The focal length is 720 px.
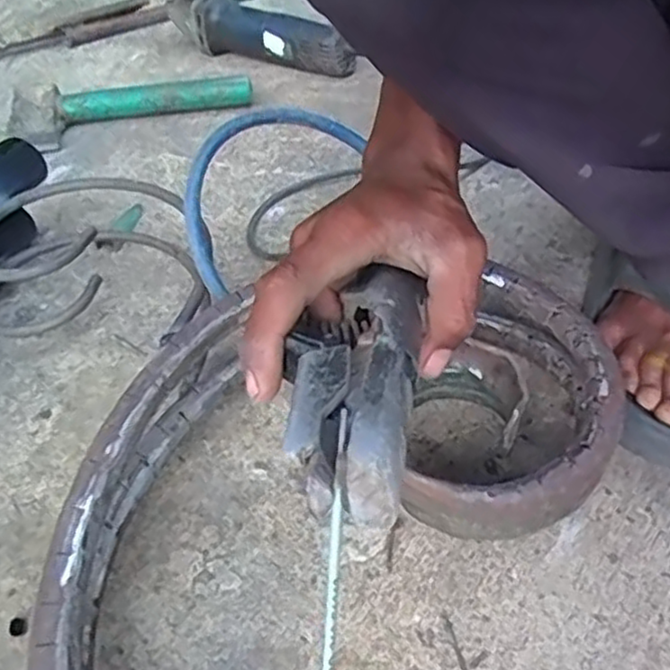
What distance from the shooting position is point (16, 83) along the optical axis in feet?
3.090

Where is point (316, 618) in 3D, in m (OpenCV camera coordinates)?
(-0.009, 0.146, 0.371)

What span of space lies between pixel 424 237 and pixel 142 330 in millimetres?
309

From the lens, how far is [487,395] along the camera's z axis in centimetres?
45.2

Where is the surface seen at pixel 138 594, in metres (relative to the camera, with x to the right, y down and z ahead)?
(-0.105, 0.139, 0.389)

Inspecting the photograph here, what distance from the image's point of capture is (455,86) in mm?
252

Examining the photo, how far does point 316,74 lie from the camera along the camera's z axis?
894 mm

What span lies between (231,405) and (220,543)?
0.335ft

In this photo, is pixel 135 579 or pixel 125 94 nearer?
pixel 135 579

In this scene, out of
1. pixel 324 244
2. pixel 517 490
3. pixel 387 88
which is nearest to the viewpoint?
pixel 324 244

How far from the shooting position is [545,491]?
0.333 metres

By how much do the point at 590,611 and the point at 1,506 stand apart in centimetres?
34.1

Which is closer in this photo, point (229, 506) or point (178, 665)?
point (178, 665)

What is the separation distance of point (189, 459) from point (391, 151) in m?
0.230

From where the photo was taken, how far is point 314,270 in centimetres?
28.3

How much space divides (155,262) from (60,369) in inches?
5.26

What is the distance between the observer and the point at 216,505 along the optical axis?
0.428 metres

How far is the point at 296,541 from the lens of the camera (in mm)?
406

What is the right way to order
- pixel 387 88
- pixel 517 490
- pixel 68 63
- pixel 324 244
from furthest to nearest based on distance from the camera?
pixel 68 63, pixel 387 88, pixel 517 490, pixel 324 244

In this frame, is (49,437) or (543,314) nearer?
(543,314)

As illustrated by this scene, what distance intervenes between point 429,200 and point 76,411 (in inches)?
11.83

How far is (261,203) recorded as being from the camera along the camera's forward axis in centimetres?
68.1

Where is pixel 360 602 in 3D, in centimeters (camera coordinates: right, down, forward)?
(1.4, 14.1, 37.6)
